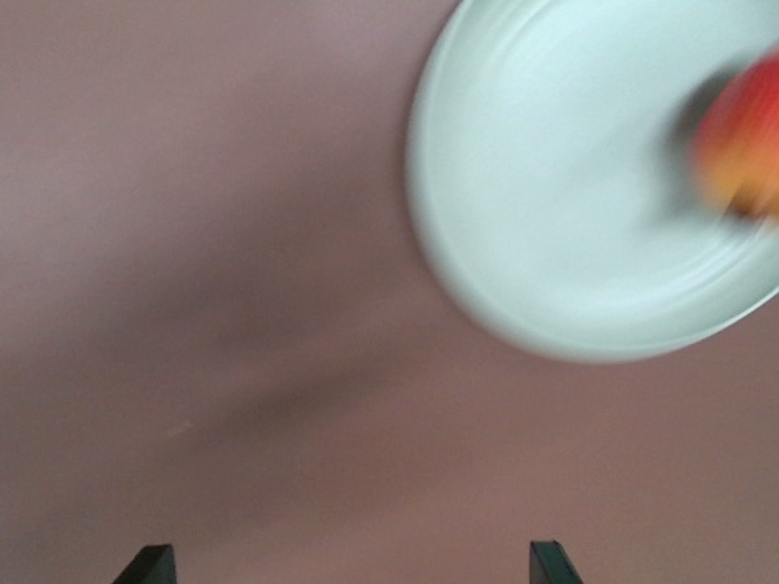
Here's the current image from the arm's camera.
Is the plate at (573, 192) farther from the right or left edge of the photo?
Answer:
left
To slide the plate at (573, 192) away from the centre of the photo, which side of it should you push on, right or left?
Answer:
left
